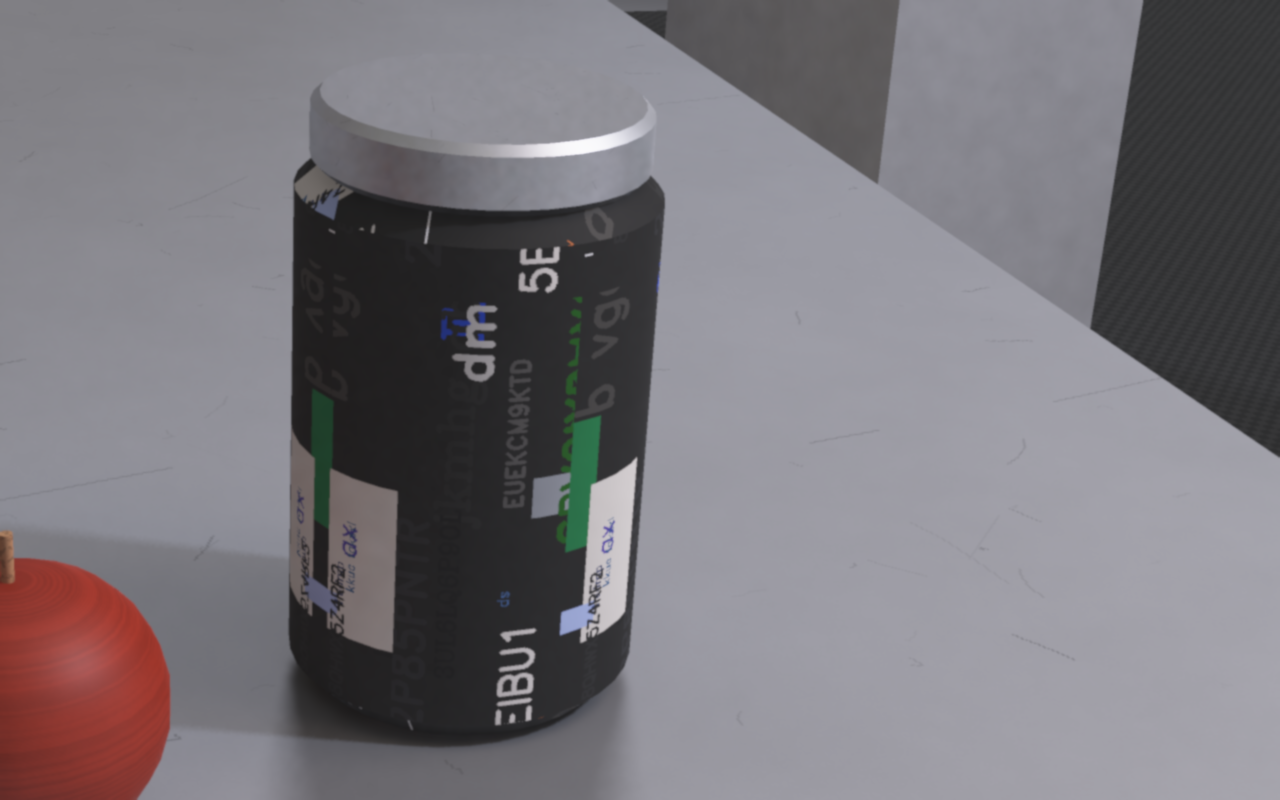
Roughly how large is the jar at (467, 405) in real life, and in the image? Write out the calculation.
Real size ~ 15.0 cm
Edge pixels: (449, 733), (487, 54)
Size in the image = sqrt((487 - 449)**2 + (733 - 54)**2) = 680 px
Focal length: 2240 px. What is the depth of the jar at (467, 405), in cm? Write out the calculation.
Distance from the camera = focal length * real size / size in the image = 2240 * 15.0 / 680 = 49.4 cm
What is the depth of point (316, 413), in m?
0.476
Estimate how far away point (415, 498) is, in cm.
46.8
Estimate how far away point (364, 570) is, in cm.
47.9
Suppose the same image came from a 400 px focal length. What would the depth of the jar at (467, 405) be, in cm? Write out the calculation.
Distance from the camera = focal length * real size / size in the image = 400 * 15.0 / 680 = 8.8 cm
